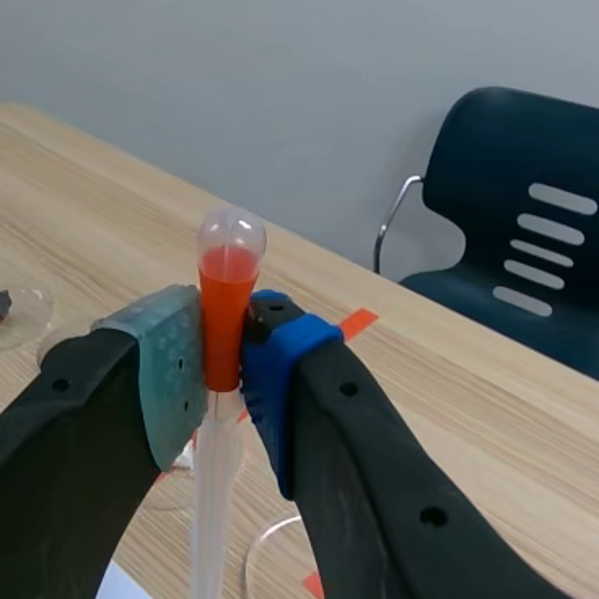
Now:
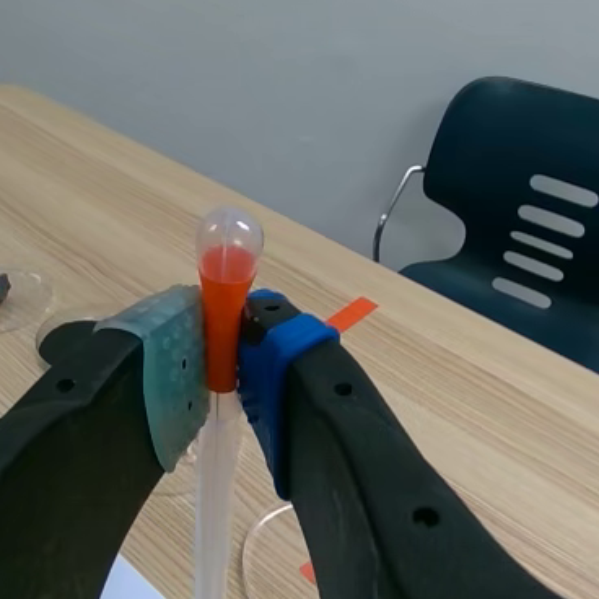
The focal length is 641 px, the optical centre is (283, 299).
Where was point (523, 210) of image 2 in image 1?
[522, 219]
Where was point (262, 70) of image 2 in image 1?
[261, 84]
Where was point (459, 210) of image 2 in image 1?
[459, 220]
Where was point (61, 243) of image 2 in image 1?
[61, 259]
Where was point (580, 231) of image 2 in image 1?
[579, 239]
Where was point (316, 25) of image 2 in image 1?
[313, 38]
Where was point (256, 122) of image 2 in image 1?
[255, 136]
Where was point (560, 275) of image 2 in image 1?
[561, 283]
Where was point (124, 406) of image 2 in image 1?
on the gripper
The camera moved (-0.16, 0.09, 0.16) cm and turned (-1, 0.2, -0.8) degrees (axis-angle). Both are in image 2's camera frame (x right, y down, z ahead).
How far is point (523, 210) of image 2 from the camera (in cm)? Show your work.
In image 1: (522, 219)
Lens distortion: small
Corrected for the turn = (522, 219) rotated by (1, -0.2, 0.8) degrees = (521, 211)
Disparity in x = 521 - 523 = -2 px, too small to triangulate
Estimated depth ≈ 108.9 cm
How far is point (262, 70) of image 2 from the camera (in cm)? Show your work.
In image 1: (261, 84)
Lens distortion: small
Corrected for the turn = (261, 84) rotated by (1, -0.2, 0.8) degrees = (262, 71)
Disparity in y = 71 - 70 = 1 px, too small to triangulate
Estimated depth ≈ 113.3 cm
